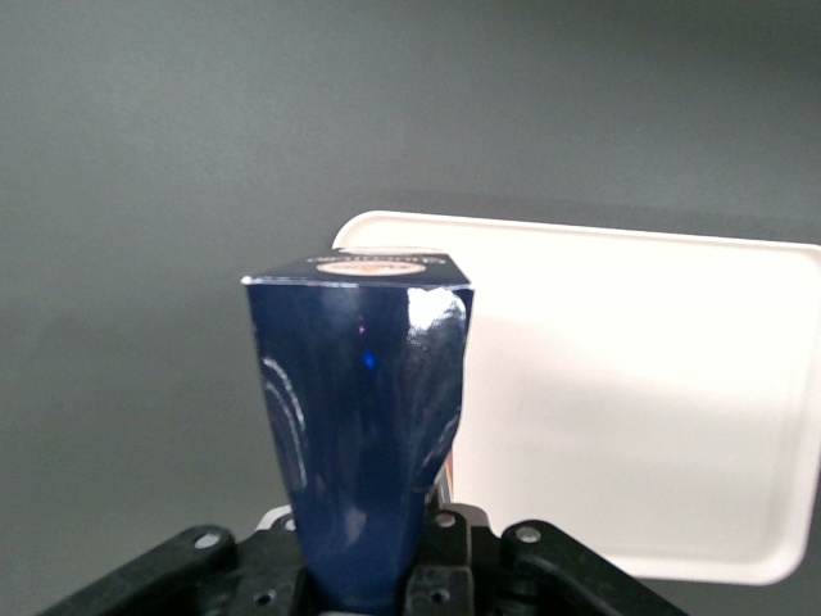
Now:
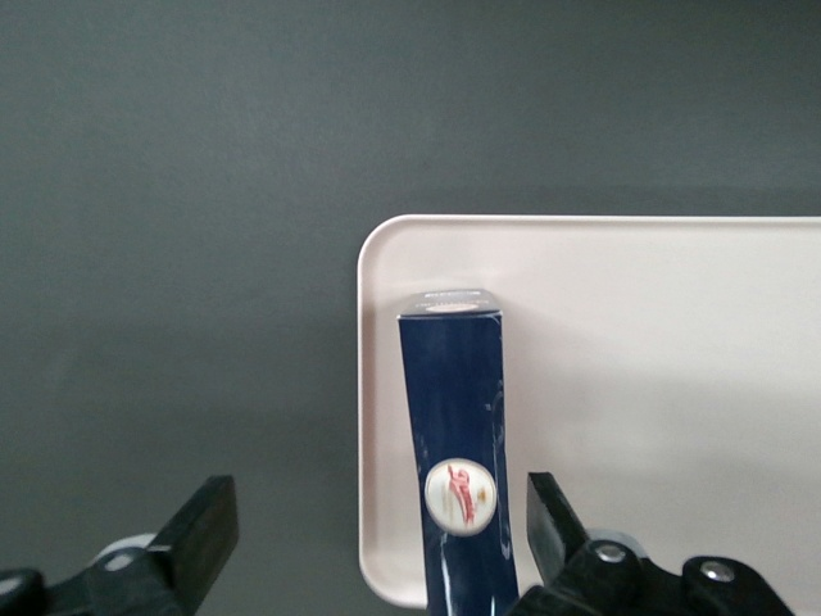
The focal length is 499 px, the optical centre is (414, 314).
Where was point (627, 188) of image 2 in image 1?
[597, 198]
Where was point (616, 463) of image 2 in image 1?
[561, 477]
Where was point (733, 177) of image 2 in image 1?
[699, 198]
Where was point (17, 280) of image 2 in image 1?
out of view
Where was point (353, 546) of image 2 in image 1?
hidden
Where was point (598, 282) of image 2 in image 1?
[559, 291]
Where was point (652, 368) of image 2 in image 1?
[605, 383]
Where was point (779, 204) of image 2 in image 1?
[740, 230]
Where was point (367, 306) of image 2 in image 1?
hidden
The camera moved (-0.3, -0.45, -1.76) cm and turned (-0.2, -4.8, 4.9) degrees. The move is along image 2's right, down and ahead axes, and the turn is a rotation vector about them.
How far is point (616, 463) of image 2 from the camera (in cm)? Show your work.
Match in image 1: (561, 477)
Lens distortion: small
Corrected for the turn = (561, 477) rotated by (0.2, 4.8, -4.9) degrees = (621, 465)
Shift in x = 621 − 616 = 5 px, too small to triangulate
Estimated depth ≈ 36.5 cm
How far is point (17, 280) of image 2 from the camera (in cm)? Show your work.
Match in image 1: out of view, so can't triangulate
Estimated depth ≈ 37.6 cm
